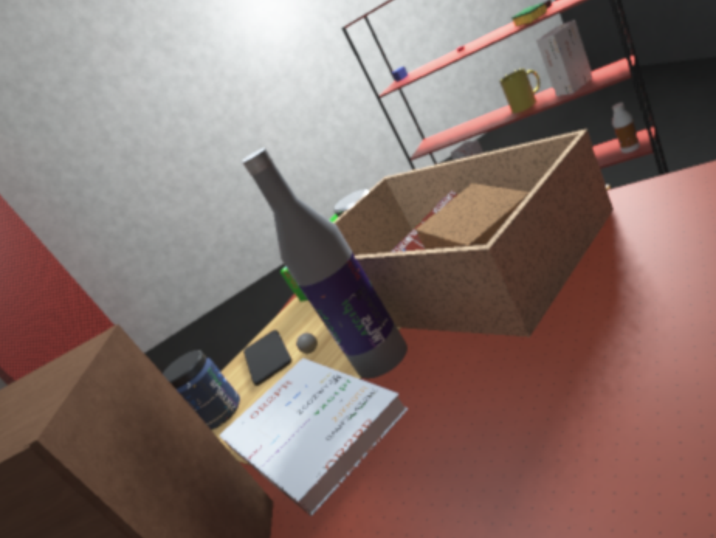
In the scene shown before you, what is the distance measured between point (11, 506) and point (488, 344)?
0.46m

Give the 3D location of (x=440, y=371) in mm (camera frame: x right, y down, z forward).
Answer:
(97, 119, 621)

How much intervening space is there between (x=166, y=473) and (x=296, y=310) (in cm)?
55.6

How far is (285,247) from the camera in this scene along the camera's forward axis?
61.4 cm

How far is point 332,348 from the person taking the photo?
79.9cm

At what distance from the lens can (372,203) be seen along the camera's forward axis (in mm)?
946

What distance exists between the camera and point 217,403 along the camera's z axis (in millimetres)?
758

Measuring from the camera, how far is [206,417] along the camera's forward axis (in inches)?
29.80

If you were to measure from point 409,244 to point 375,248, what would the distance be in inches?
8.05

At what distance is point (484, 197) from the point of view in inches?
27.58

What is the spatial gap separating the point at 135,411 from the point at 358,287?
0.921 feet

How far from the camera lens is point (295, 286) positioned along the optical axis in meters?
0.99

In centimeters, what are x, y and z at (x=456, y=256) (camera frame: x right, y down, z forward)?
(10.7, -1.3, 58.4)

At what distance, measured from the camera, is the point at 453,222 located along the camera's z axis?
0.69 m

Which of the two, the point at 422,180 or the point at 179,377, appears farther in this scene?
the point at 422,180
